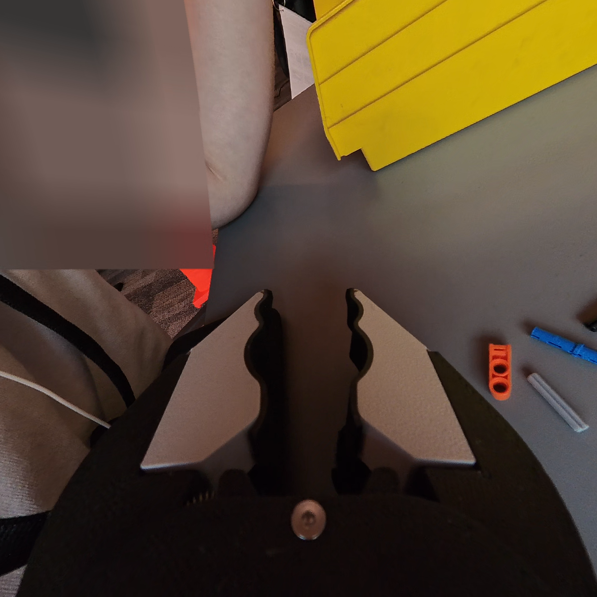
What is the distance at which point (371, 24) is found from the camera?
0.526ft

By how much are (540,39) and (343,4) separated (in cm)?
11.5

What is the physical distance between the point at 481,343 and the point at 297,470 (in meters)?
0.110

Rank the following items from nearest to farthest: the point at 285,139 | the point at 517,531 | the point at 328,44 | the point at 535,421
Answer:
the point at 517,531 < the point at 535,421 < the point at 328,44 < the point at 285,139

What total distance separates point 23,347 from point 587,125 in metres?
0.336

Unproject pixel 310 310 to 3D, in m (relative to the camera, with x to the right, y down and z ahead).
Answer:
(0.009, 0.009, 0.199)

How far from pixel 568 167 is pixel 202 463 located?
21.6 cm

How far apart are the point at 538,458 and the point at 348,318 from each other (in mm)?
88

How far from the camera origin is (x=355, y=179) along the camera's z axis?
0.248 meters

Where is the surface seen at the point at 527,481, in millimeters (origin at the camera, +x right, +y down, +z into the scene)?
(47, 37, 54)

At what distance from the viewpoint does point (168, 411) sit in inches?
2.94

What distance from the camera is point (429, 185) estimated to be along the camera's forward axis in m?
0.200

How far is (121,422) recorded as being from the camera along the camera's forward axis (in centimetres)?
7.2

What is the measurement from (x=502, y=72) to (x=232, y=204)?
0.733 feet

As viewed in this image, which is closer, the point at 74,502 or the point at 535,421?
the point at 74,502

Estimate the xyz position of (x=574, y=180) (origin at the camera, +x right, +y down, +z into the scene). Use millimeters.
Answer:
(143, -60, 147)

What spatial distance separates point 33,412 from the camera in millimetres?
150

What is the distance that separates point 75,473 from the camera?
62 millimetres

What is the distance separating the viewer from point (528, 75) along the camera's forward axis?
0.180m

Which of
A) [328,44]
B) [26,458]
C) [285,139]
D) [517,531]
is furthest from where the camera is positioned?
[285,139]

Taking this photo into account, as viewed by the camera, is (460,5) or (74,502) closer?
(74,502)

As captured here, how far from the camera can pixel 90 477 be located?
6.0 centimetres
